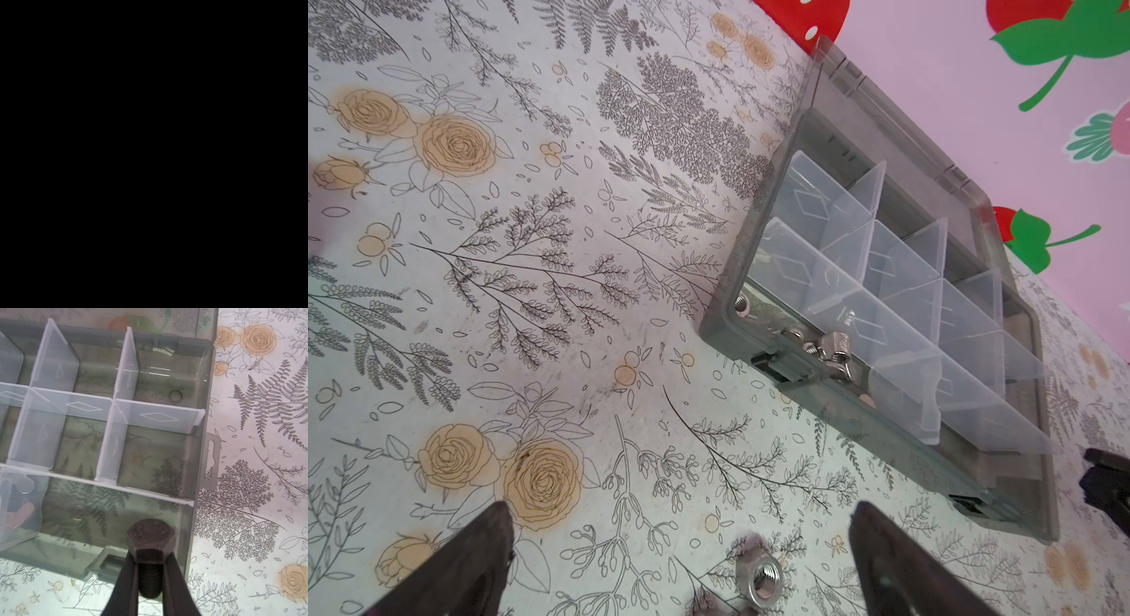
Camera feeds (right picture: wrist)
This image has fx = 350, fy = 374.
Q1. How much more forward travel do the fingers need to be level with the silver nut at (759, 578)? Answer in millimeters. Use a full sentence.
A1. For the fingertips to be even with the silver nut at (759, 578), the arm must advance 53 mm.

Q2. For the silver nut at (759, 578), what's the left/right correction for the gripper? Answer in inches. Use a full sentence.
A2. Compared with the fingertips, the silver nut at (759, 578) sits off to the side by 2 in right.

